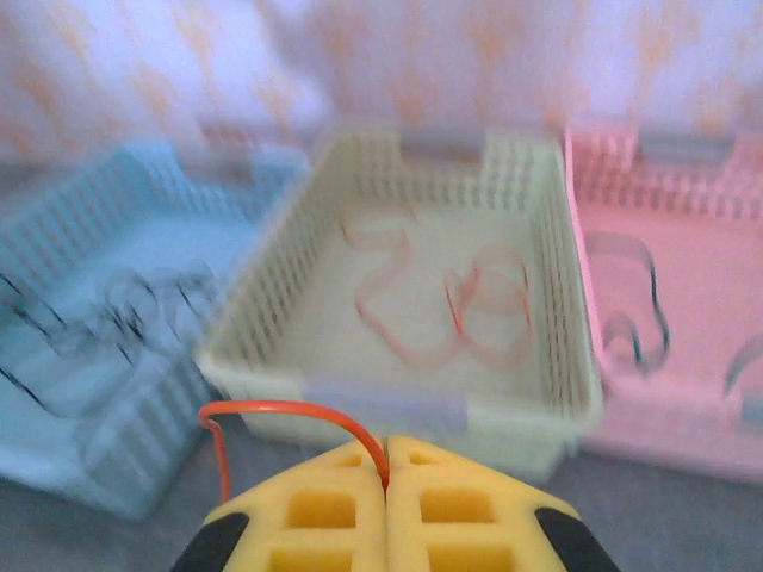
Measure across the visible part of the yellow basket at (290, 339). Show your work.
Physical size ≈ 21.3 cm
Edge pixels: (267, 236), (586, 321)
Size in the image = √((586 - 267)² + (321 - 236)²) = 330 px
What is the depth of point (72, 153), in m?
0.581
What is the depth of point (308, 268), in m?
0.392
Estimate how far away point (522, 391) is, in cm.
31.8
